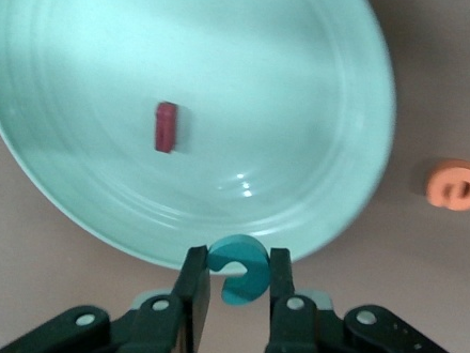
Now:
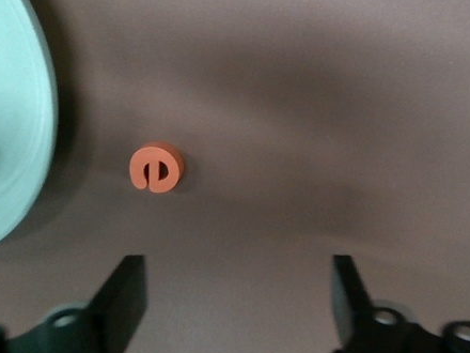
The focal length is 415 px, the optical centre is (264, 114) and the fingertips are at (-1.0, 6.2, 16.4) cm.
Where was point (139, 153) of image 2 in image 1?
[443, 172]
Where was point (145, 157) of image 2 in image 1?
[449, 177]
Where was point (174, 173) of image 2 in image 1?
out of view
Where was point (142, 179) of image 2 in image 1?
[440, 196]
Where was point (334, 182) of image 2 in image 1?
out of view
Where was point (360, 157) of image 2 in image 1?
out of view
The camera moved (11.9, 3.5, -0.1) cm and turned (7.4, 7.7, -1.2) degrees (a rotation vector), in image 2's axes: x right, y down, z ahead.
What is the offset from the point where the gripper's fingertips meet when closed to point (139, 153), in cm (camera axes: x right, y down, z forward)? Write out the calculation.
In image 1: (443, 172)
Lens distortion: small
Without the rotation = (443, 172) rotated by (-7.4, -7.7, 1.2) degrees = (382, 227)
Disparity in x = 382 − 139 = 243 px
Pixels from centre = 382 − 264 = 118 px
Depth = (focal length × move right − pixels from centre × move ahead) ÷ disparity = (415 × 11.9 − 118 × (-0.1)) ÷ 243 = (4938.5 − (-11.8)) ÷ 243 = 4950.3 ÷ 243 = 20.4 cm
Right of the camera = (x − centre x) × depth ÷ focal length = (139 − 264) × 20.4 ÷ 415 = -6.1 cm
Down from the camera = (y − centre y) × depth ÷ focal length = (153 − 114) × 20.4 ÷ 415 = 1.9 cm
From the fingertips = (right, down, depth) − fingertips = (-6.1, 1.9, 20.4) − (-1.0, 6.2, 16.4) = (-5.1, -4.3, 4.0) cm
Would the fingertips close on that exact spot? no
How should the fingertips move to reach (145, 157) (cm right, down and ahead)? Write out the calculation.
In image 1: (449, 177)
Lens distortion: small
Without the rotation = (449, 177) rotated by (-7.4, -7.7, 1.2) degrees = (388, 232)
Disparity in x = 388 − 145 = 243 px
Pixels from centre = 388 − 264 = 124 px
Depth = (focal length × move right − pixels from centre × move ahead) ÷ disparity = (415 × 11.9 − 124 × (-0.1)) ÷ 243 = (4938.5 − (-12.4)) ÷ 243 = 4950.9 ÷ 243 = 20.4 cm
Right of the camera = (x − centre x) × depth ÷ focal length = (145 − 264) × 20.4 ÷ 415 = -5.8 cm
Down from the camera = (y − centre y) × depth ÷ focal length = (157 − 114) × 20.4 ÷ 415 = 2.1 cm
From the fingertips = (right, down, depth) − fingertips = (-5.8, 2.1, 20.4) − (-1.0, 6.2, 16.4) = (-4.8, -4.1, 4.0) cm
Would the fingertips close on that exact spot? no
